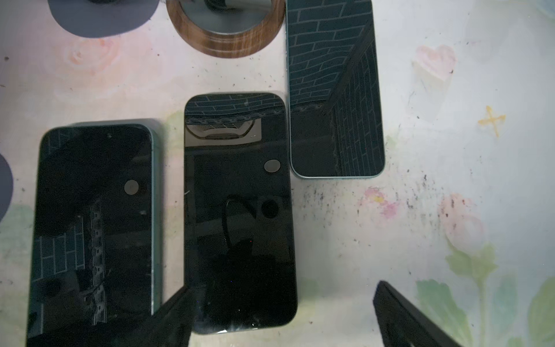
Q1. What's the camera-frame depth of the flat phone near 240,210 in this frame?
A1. 13.2 centimetres

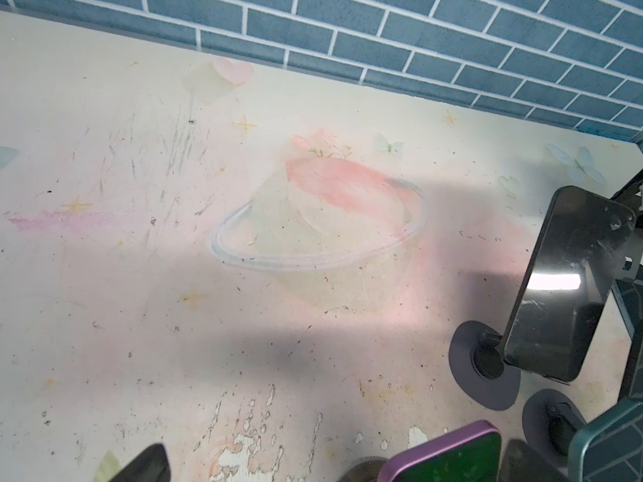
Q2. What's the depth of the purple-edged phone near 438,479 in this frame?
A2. 16.4 centimetres

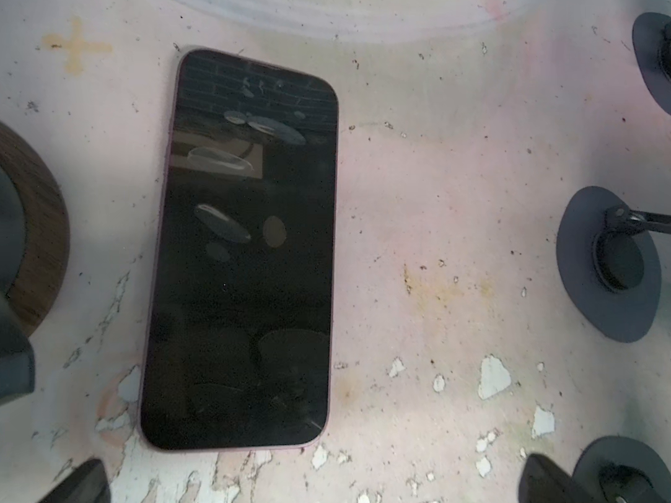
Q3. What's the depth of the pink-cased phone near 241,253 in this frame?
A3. 16.7 centimetres

